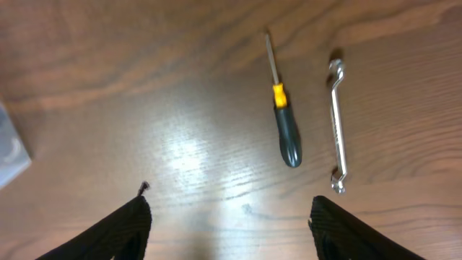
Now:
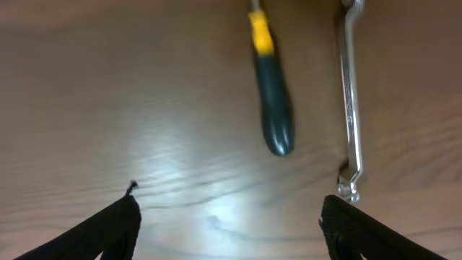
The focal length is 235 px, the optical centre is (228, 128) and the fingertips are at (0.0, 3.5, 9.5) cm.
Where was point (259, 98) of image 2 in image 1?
[278, 131]
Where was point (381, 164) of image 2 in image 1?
[360, 167]
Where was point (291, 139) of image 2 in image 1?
[299, 157]
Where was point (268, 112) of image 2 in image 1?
[284, 142]
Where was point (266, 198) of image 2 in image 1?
[283, 191]
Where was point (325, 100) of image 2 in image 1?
[321, 130]
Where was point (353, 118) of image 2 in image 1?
[339, 142]
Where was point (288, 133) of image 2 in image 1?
[297, 154]
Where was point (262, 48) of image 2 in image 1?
[280, 104]
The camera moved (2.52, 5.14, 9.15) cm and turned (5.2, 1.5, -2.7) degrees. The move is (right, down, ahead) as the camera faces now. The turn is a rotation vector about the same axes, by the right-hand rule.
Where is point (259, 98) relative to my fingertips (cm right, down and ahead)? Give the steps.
In image 1: (278, 131)
Lens distortion: small
With the camera's turn undone = (278, 131) rotated by (-5.2, -1.5, 2.7) degrees = (271, 155)
Parallax in y = 155 - 98 = 57 px
Pixels from centre = 155 - 128 = 27 px
Depth = (focal length × move down - pixels from centre × move ahead) / parallax = (235 × 5.14 - 27 × 9.15) / 57 = (1207.9 - 247.05) / 57 = 960.85 / 57 = 16.9 cm
Right of the camera = (x - centre x) × depth / focal length = (259 - 228) × 16.9 / 235 = 2.2 cm
Down from the camera = (y - centre y) × depth / focal length = (98 - 128) × 16.9 / 235 = -2.2 cm
From the fingertips = (right, down, depth) - fingertips = (2.2, -2.2, 16.9) - (0.0, 3.5, 9.5) = (2.2, -5.7, 7.4) cm
Would closing now pinch that exact spot? no
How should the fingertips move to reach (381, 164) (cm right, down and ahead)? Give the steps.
In image 1: (360, 167)
Lens distortion: small
With the camera's turn undone = (360, 167) rotated by (-5.2, -1.5, 2.7) degrees = (352, 195)
Parallax in y = 195 - 164 = 31 px
Pixels from centre = 195 - 128 = 67 px
Depth = (focal length × move down - pixels from centre × move ahead) / parallax = (235 × 5.14 - 67 × 9.15) / 31 = (1207.9 - 613.05) / 31 = 594.85 / 31 = 19.2 cm
Right of the camera = (x - centre x) × depth / focal length = (381 - 228) × 19.2 / 235 = 12.5 cm
Down from the camera = (y - centre y) × depth / focal length = (164 - 128) × 19.2 / 235 = 2.9 cm
From the fingertips = (right, down, depth) - fingertips = (12.5, 2.9, 19.2) - (0.0, 3.5, 9.5) = (12.5, -0.6, 9.7) cm
Would closing now pinch that exact spot? no
